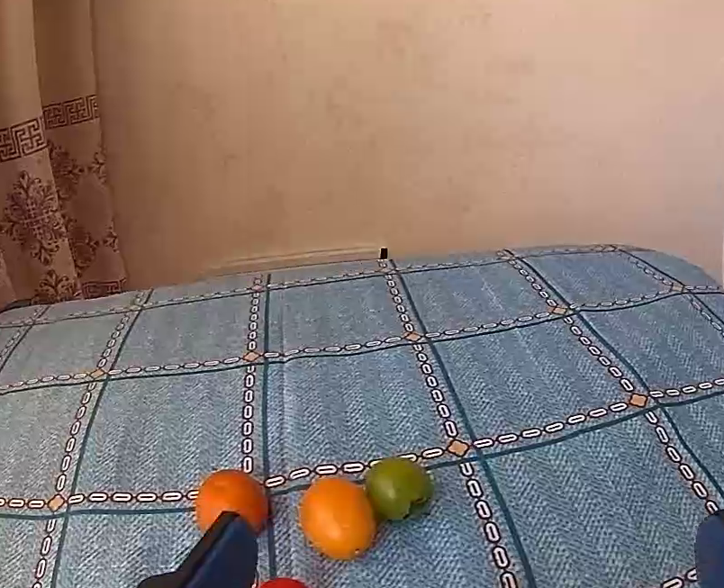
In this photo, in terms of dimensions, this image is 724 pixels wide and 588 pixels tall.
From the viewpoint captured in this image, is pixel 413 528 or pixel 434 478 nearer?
pixel 413 528

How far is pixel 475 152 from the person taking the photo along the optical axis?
3.724 ft

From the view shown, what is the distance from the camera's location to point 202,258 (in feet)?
3.90

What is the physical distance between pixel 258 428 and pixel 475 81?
0.94 meters

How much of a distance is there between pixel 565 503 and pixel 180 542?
211 mm

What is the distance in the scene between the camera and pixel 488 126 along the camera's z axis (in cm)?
111.3

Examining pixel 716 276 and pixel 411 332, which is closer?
pixel 411 332

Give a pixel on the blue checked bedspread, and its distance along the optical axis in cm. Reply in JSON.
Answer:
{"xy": [568, 332], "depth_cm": 41.0}

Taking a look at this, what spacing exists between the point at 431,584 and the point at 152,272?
1.10 metres

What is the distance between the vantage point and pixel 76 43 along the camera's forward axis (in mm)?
887

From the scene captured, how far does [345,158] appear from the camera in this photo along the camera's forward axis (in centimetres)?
112.5

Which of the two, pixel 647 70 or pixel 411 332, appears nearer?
pixel 411 332

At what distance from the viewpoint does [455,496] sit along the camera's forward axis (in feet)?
0.92

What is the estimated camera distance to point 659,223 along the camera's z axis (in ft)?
4.05

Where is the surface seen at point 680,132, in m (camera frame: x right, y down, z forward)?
(0.734, -0.411, 1.130)

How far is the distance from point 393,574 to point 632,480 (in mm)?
144

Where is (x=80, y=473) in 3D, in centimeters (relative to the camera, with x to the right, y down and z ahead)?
(-18.1, 10.3, 30.3)

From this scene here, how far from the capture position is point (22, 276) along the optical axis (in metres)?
0.75
